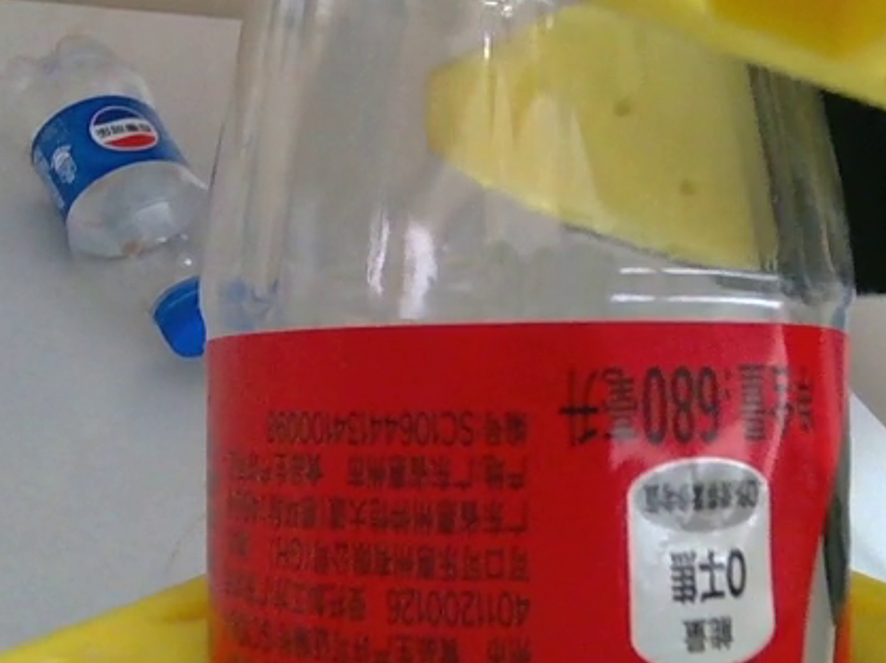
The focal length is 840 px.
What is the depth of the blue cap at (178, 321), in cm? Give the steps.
Real span ≈ 2.8 cm
Endpoints: (173, 285), (183, 355)
Span in the image = √((183 − 173)² + (355 − 285)²) = 71 px
Distance = focal length × real span / span in the image = 840 × 2.8 / 71 = 33.1 cm
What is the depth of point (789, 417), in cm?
6.0
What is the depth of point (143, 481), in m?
0.310
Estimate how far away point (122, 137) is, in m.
0.345
